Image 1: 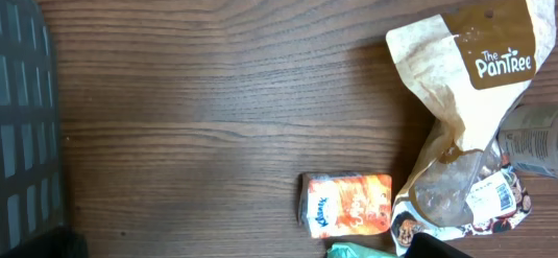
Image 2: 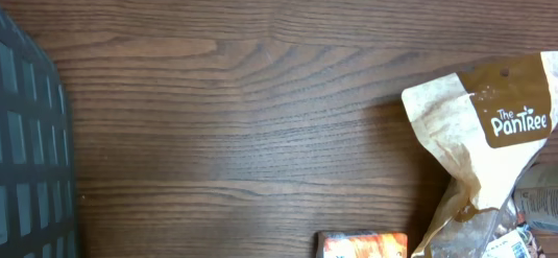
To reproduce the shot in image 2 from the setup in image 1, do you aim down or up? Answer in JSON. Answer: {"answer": "up"}
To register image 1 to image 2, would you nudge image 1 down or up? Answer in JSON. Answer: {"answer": "down"}
